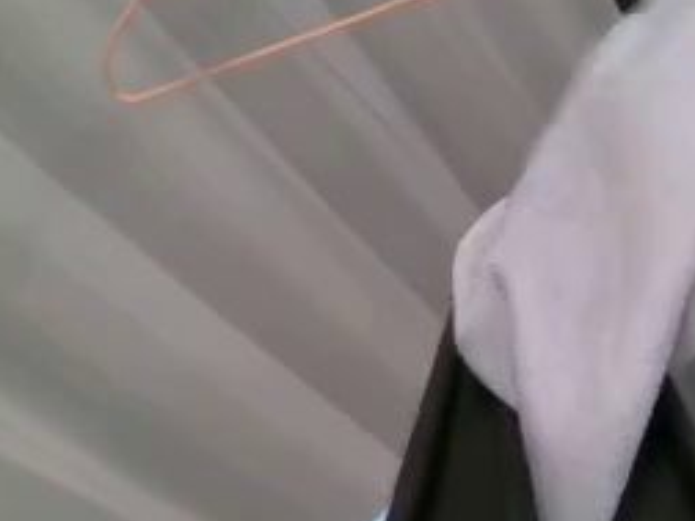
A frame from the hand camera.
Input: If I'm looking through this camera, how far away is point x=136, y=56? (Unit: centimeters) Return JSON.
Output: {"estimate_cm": 105.7}
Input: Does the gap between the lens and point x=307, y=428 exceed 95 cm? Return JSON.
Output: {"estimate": true}
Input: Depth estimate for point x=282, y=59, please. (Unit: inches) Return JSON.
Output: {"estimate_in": 44.5}
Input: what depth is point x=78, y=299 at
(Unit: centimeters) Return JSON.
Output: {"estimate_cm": 109.2}
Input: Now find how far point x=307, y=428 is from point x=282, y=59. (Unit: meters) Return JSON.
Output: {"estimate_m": 0.530}
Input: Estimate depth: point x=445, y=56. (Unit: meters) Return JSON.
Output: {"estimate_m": 1.303}
